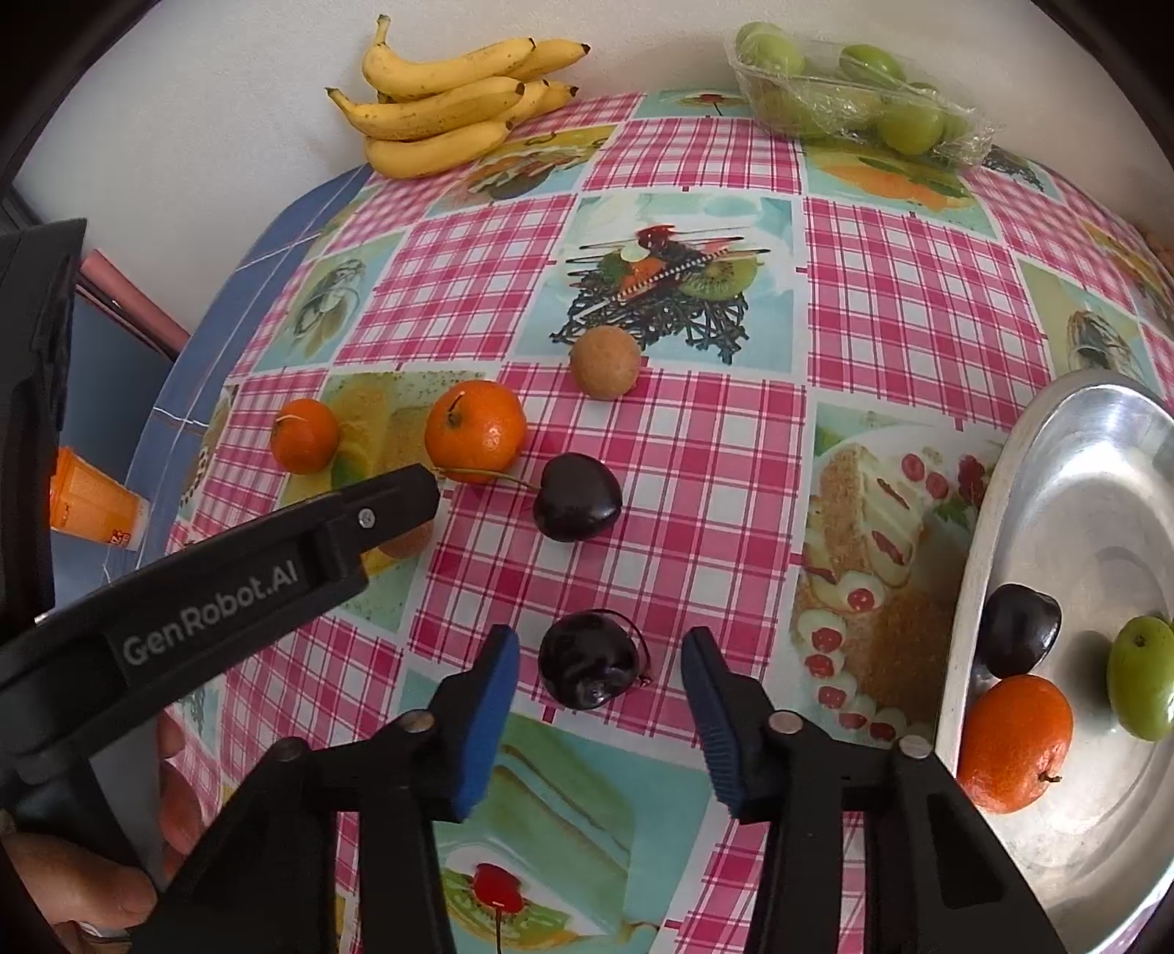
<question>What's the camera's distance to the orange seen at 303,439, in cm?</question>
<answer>17.6 cm from the camera.</answer>
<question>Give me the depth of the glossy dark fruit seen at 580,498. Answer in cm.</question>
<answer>The camera is 13.3 cm from the glossy dark fruit seen at 580,498.</answer>
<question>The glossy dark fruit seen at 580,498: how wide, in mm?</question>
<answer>26 mm</answer>
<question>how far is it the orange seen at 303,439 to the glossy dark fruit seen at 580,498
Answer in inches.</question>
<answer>About 5.6 in apart.</answer>
